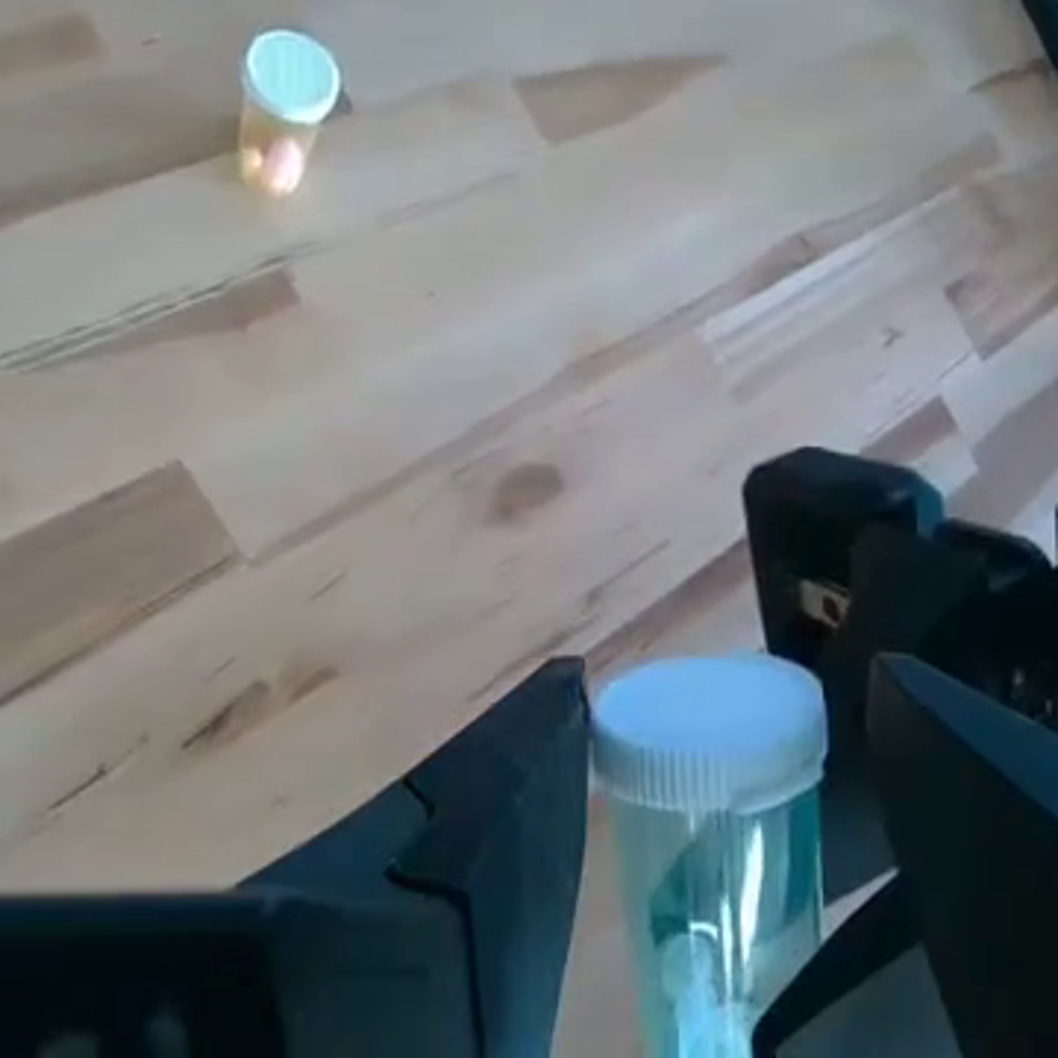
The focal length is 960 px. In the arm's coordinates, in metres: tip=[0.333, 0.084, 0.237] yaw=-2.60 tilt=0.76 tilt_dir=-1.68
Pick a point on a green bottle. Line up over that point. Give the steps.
Green bottle: at (709, 794)
Spot straight below the gripper: (323, 722)
Offset right in the image ≈ -0.003 m
Offset up in the image ≈ -0.011 m
Image right, in the arm's axes = (cos(yaw), sin(yaw)) = (cos(-2.60), sin(-2.60)) = (-0.857, -0.516)
Image up, in the arm's axes = (-sin(yaw), cos(yaw)) = (0.516, -0.857)
Move = offset right × image right + offset up × image up = -0.003 × (-0.857, -0.516) + (-0.011) × (0.516, -0.857) = (-0.003, 0.011) m
Goal = tip + move = (0.333, 0.084) + (-0.003, 0.011) = (0.330, 0.095) m
Length of the move = √((-0.003)² + 0.011²) = 0.011 m
Lined up before moving (within 0.02 m)? 0.011 < 0.02, so yes
